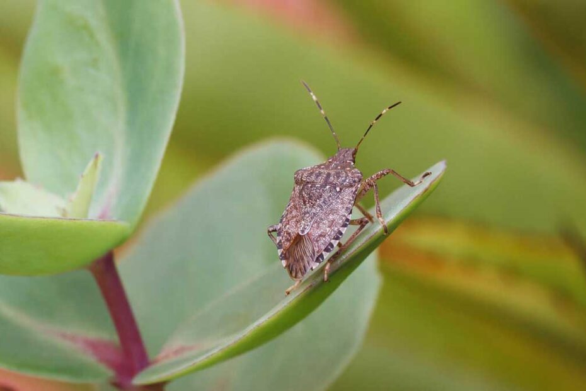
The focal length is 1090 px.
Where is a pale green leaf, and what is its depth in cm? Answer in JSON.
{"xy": [84, 190], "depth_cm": 11.4}
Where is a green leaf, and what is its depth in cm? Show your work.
Pixel: (261, 287)
Endpoints: (135, 378), (443, 164)
Size in pixels = √((443 − 135)² + (378 − 164)²) = 375 px
Actual size ≈ 4.0 cm
Distance from the camera = focal length × actual size ÷ size in pixels = 1090 × 4.0 ÷ 375 = 11.6 cm
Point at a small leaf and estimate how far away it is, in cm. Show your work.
Pixel: (266, 288)
Endpoints: (137, 381), (442, 164)
Size in pixels = √((442 − 137)² + (381 − 164)²) = 374 px
Actual size ≈ 3.7 cm
Distance from the camera = focal length × actual size ÷ size in pixels = 1090 × 3.7 ÷ 374 = 10.8 cm
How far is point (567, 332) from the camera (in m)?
0.167
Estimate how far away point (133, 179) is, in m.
0.119
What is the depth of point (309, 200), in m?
0.117
